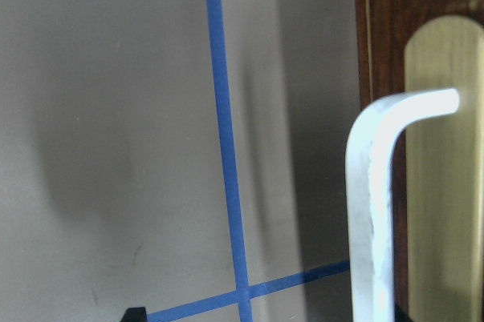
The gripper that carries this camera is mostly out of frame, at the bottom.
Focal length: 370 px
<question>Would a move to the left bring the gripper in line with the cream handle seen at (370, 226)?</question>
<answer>No</answer>
